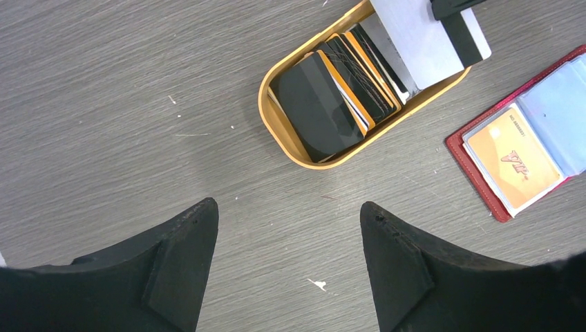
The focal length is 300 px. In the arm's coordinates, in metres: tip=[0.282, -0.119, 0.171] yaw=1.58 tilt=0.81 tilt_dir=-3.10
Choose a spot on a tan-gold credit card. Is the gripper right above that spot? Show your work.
Tan-gold credit card: pixel (513, 158)
Where the gripper would land: (294, 176)
Gap right in the image ≈ 0.212 m
Gap up in the image ≈ 0.019 m
Image right, in the arm's axes = (cos(yaw), sin(yaw)) = (cos(1.58), sin(1.58)) = (-0.009, 1.000)
Image up, in the arm's axes = (-sin(yaw), cos(yaw)) = (-1.000, -0.009)
Move = gap right * image right + gap up * image up = 0.212 * (-0.009, 1.000) + 0.019 * (-1.000, -0.009) = (-0.021, 0.212) m
Target = tip + move = (0.282, -0.119) + (-0.021, 0.212) = (0.261, 0.093) m
Length of the move = sqrt((-0.021)^2 + 0.212^2) = 0.213 m
Lined up (within 0.02 m)? 0.213 >= 0.02, so no
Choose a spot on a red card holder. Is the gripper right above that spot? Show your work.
Red card holder: pixel (455, 141)
Where the gripper would land: (294, 176)
Gap right in the image ≈ 0.157 m
Gap up in the image ≈ 0.036 m
Image right, in the arm's axes = (cos(yaw), sin(yaw)) = (cos(1.58), sin(1.58)) = (-0.009, 1.000)
Image up, in the arm's axes = (-sin(yaw), cos(yaw)) = (-1.000, -0.009)
Move = gap right * image right + gap up * image up = 0.157 * (-0.009, 1.000) + 0.036 * (-1.000, -0.009) = (-0.037, 0.157) m
Target = tip + move = (0.282, -0.119) + (-0.037, 0.157) = (0.245, 0.038) m
Length of the move = sqrt((-0.037)^2 + 0.157^2) = 0.161 m
Lined up (within 0.02 m)? 0.161 >= 0.02, so no
